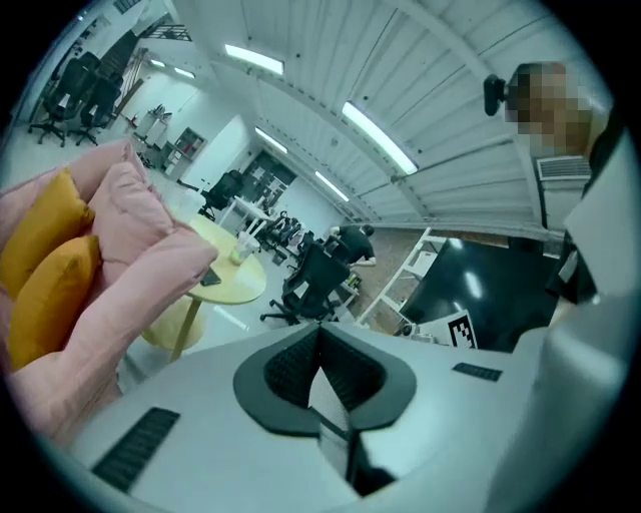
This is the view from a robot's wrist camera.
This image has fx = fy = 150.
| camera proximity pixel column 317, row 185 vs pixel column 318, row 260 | Pixel column 318, row 260 |
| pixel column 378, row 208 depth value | 13.6 ft |
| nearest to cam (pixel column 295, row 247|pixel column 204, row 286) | Pixel column 204, row 286 |
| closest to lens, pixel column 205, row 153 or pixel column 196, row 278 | Pixel column 196, row 278 |
